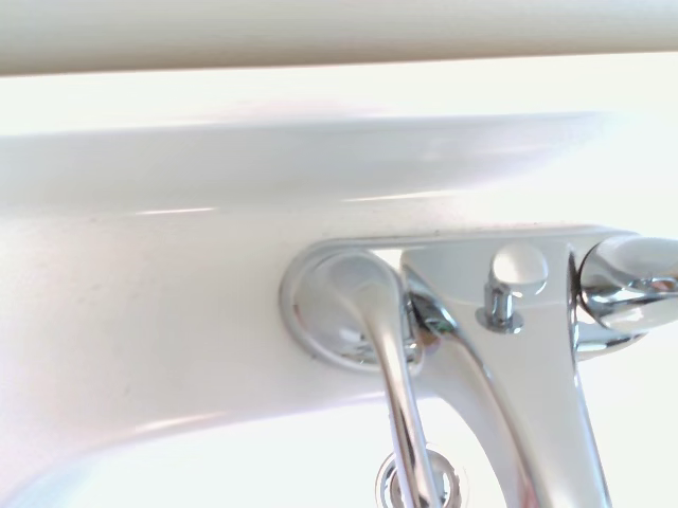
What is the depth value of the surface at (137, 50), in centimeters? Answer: 19.5 cm
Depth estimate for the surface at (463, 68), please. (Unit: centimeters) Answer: 18.9 cm
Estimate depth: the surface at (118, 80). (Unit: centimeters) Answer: 17.2 cm
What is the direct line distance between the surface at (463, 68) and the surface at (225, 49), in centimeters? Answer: 7.4 cm
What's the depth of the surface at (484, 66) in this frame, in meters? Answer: 0.190 m
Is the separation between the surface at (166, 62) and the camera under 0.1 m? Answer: no
